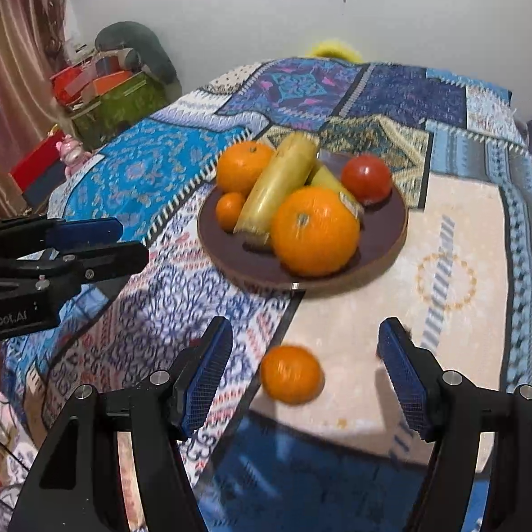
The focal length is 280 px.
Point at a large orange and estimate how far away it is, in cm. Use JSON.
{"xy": [315, 232], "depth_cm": 17.5}
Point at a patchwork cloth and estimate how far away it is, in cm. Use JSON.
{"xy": [445, 134], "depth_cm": 34.8}
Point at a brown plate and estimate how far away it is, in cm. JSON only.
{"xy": [383, 236], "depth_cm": 22.3}
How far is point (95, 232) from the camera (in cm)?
14.7
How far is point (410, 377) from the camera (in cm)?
7.9
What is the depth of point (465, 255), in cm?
21.5
